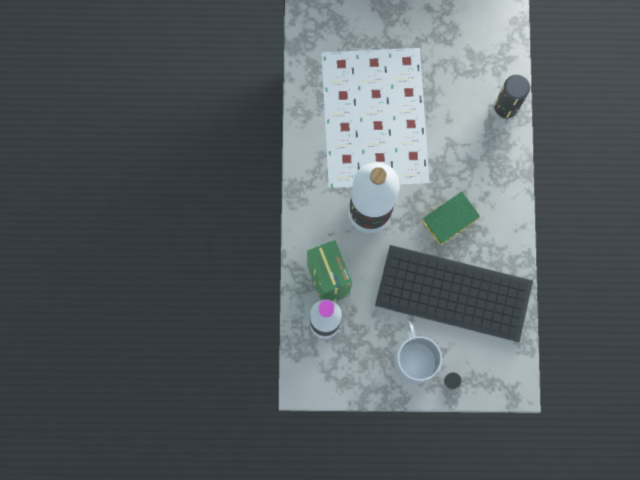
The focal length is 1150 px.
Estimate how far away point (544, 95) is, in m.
3.29
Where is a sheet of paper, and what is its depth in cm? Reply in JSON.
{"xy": [374, 114], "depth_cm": 242.7}
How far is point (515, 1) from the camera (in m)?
2.48
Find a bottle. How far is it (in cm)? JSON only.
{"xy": [373, 197], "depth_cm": 212.7}
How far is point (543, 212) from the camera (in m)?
3.22
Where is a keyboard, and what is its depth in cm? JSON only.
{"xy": [454, 293], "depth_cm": 233.7}
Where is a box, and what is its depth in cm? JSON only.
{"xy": [329, 272], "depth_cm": 218.1}
